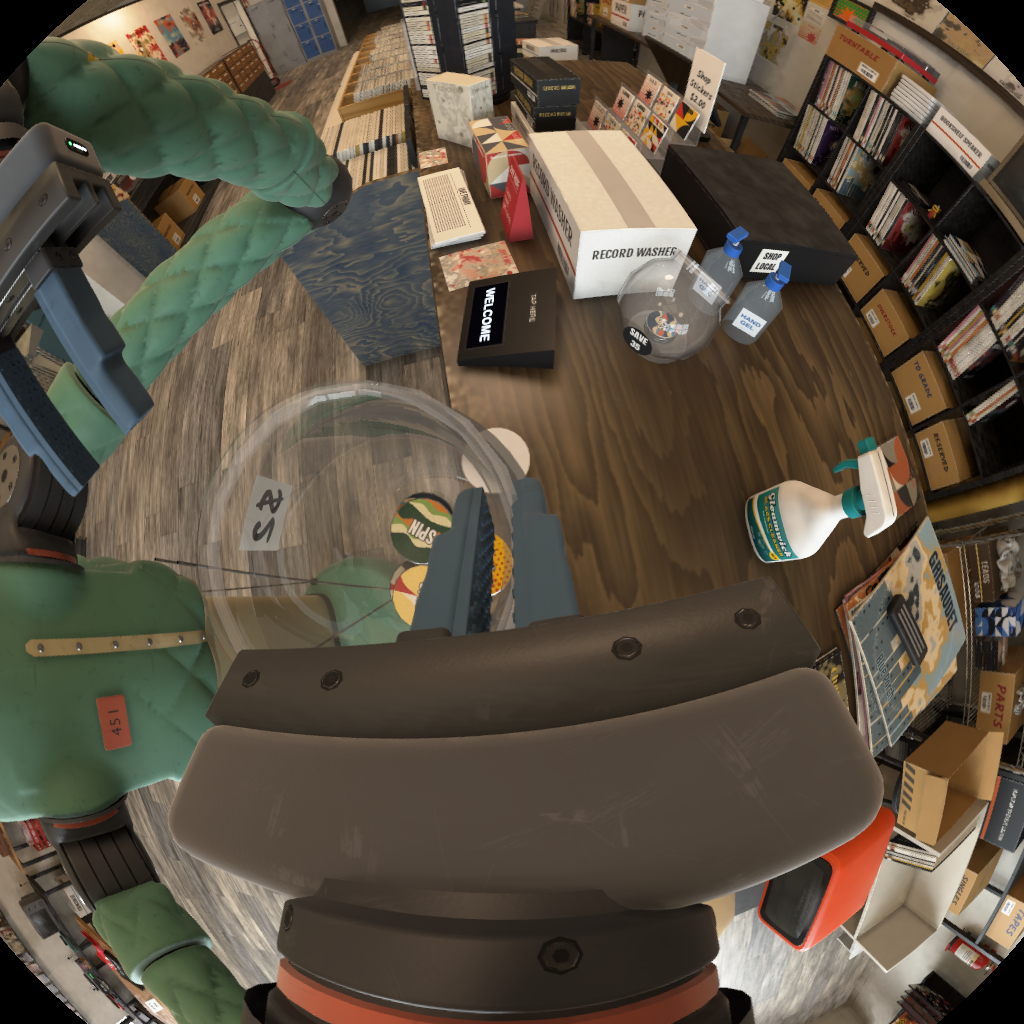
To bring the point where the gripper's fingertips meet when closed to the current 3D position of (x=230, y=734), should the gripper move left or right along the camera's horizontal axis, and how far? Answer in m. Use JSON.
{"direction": "left", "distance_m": 0.047}

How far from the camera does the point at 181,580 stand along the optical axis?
0.450 metres

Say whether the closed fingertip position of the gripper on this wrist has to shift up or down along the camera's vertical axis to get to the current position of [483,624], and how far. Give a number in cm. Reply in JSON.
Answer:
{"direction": "down", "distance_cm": 3.2}

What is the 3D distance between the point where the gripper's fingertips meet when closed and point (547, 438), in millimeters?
440

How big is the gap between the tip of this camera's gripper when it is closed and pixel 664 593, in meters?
0.450

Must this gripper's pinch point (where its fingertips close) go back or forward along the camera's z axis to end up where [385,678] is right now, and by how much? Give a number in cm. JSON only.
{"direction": "back", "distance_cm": 9.2}

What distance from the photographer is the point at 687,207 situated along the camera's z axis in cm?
62.4

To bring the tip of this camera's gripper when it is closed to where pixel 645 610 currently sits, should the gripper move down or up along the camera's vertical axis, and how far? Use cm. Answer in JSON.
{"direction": "down", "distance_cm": 1.9}

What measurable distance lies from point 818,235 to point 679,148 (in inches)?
13.75

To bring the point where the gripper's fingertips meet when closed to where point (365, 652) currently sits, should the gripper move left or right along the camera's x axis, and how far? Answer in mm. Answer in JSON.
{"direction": "left", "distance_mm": 23}

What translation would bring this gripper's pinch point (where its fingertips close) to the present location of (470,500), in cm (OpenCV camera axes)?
(-1.1, -0.2, -1.4)

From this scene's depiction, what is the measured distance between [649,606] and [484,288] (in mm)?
669

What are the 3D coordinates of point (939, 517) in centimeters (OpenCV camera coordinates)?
(200.9, 2.6, 111.0)

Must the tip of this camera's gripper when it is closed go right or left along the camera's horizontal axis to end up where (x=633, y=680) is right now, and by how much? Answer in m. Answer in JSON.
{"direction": "right", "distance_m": 0.021}

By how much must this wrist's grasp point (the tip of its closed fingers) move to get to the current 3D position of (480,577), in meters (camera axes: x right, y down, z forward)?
(-0.005, 0.021, -0.042)

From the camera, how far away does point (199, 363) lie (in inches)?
72.52

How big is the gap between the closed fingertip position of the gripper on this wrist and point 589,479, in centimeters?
42.8

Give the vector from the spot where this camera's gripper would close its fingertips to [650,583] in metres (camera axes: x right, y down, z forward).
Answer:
(0.197, 0.102, 0.380)

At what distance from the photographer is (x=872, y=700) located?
1.428 ft

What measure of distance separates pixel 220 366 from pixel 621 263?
7.648ft
